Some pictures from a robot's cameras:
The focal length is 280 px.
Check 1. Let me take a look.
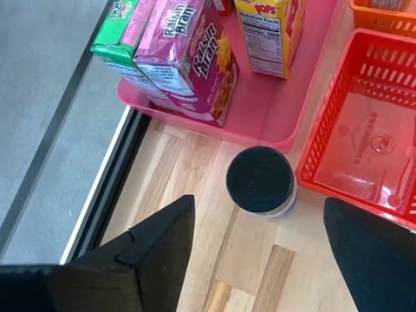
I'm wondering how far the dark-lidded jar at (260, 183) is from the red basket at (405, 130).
Approx. 18.2 cm
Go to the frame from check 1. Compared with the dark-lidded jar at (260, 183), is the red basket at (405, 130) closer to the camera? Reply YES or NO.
NO
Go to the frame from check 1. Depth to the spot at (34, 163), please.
Approx. 133.8 cm
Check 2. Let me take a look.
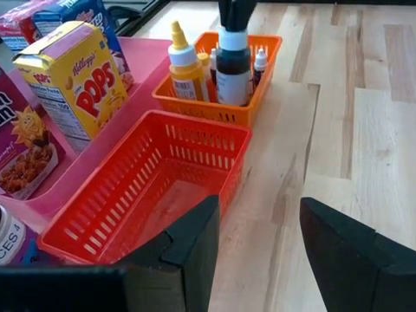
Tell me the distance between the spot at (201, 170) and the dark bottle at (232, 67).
Approx. 10.9 cm
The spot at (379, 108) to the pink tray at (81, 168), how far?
Approx. 32.8 cm
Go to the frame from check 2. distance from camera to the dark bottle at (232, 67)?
Approx. 27.3 cm
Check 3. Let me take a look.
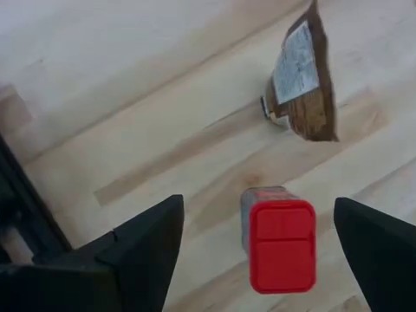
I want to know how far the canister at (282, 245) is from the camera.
Approx. 19.5 cm
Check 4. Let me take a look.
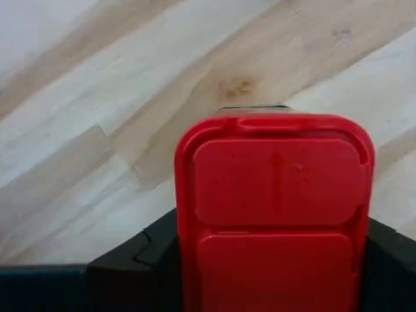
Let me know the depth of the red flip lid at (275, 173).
Approx. 6.4 cm
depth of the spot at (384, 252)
Approx. 6.1 cm
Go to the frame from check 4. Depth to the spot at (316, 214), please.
Approx. 6.5 cm
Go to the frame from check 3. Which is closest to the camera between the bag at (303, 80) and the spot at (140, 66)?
The bag at (303, 80)
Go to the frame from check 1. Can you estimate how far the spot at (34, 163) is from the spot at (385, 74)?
Approx. 144.3 cm
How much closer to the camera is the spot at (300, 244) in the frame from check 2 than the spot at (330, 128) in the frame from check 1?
4.3 cm
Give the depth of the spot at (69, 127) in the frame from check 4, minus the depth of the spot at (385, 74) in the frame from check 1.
-10.6 cm
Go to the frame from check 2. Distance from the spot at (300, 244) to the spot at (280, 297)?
Approx. 4.6 cm
